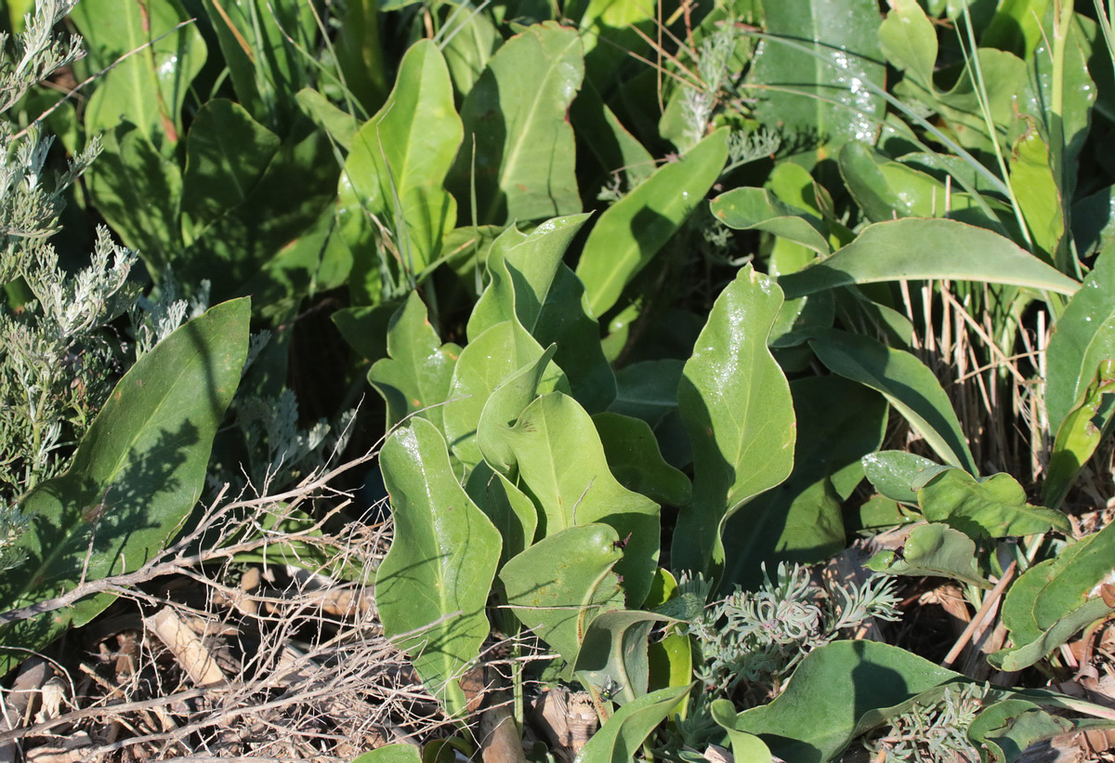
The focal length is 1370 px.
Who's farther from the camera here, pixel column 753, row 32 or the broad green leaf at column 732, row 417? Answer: pixel column 753, row 32
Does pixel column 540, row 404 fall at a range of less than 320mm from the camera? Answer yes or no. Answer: no
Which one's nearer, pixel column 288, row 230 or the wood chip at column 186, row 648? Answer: the wood chip at column 186, row 648
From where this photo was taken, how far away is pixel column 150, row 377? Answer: 621mm
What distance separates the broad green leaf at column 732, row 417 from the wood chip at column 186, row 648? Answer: 280mm
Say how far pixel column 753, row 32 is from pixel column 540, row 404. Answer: 332mm
